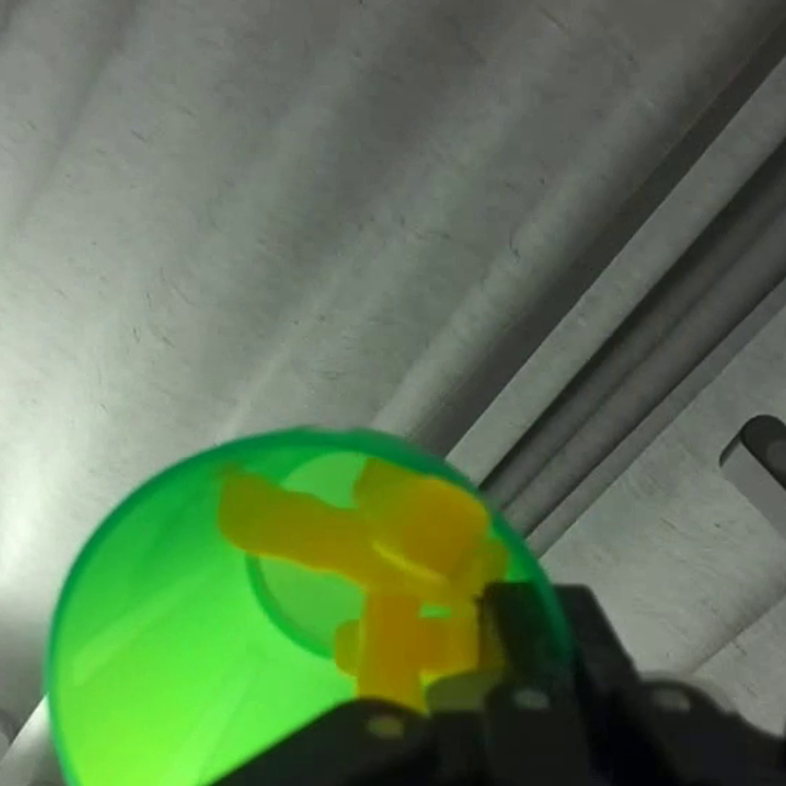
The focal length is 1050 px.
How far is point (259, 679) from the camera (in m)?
0.200
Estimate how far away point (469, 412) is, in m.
1.132
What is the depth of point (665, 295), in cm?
101.1
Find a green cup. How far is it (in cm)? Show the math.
Position in the image: (166, 685)
Endpoints: (46, 692), (495, 514)
Size in pixels = √((495 − 46)² + (692 − 514)²) = 483 px
Physical size ≈ 8.0 cm
Distance from the camera = focal length × physical size ÷ size in pixels = 1050 × 8.0 ÷ 483 = 17.4 cm
